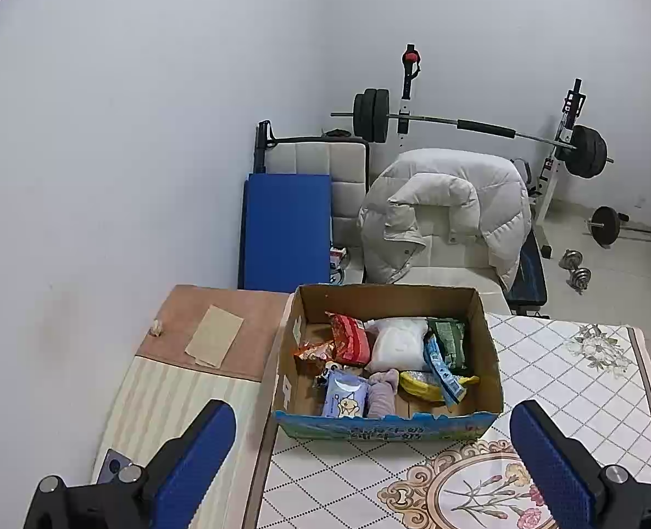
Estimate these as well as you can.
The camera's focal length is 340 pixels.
At which pixel can you see the patterned tablecloth, and how far away, in inches?
Answer:
column 561, row 371, 21 inches
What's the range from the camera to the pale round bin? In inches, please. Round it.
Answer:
pale round bin not visible
Find a white pouch and give the pixel.
Answer:
column 396, row 343
Do you have the purple cloth roll in sight?
Answer:
yep
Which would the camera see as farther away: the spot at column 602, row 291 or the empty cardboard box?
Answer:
not in this picture
At which pixel can you see the cardboard box, and how far away, in inches?
Answer:
column 388, row 423, 16 inches
